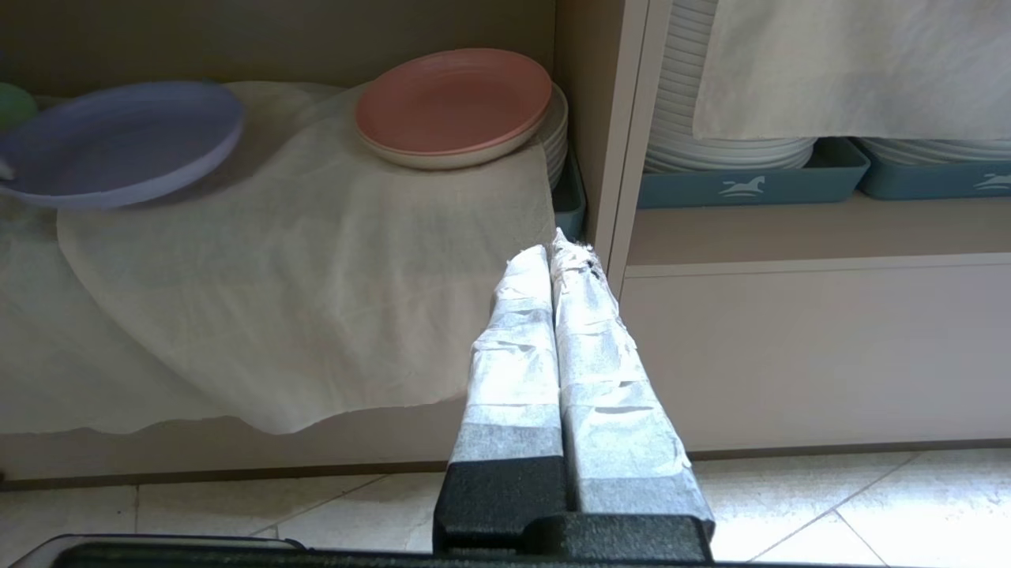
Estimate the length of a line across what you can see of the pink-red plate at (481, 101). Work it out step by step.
Actual size: about 19.1 cm
Edges: (358, 105), (550, 99)
Size in the image = sqrt((550 - 358)^2 + (105 - 99)^2) = 192 px
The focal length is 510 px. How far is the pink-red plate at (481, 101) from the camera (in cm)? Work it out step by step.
Depth = focal length * actual size / size in the image = 510 * 19.1 / 192 = 50.7 cm
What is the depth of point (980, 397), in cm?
64.5
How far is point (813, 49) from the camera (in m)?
0.422
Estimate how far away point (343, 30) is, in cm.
62.7
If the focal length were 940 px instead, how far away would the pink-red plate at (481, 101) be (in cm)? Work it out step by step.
Depth = focal length * actual size / size in the image = 940 * 19.1 / 192 = 93.5 cm
